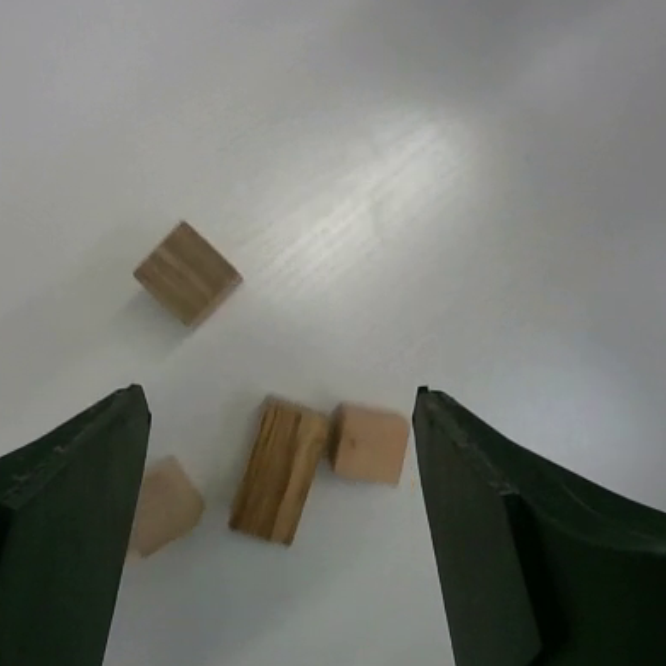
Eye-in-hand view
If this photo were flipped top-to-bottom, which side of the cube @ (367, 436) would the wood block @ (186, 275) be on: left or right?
Left
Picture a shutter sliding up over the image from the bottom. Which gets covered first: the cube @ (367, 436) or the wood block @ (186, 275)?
The cube
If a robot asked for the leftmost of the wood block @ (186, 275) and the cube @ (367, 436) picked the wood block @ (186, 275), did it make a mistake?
No
